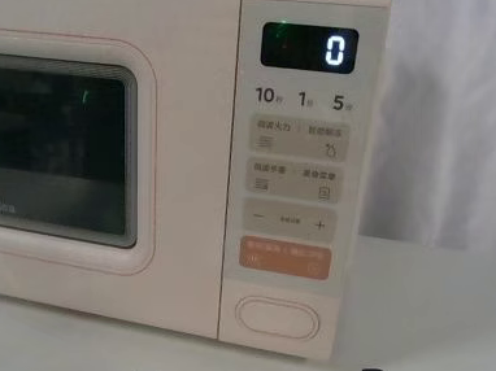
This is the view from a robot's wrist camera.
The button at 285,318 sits 34.9 centimetres from the camera.
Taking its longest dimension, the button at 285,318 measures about 5.7 centimetres.
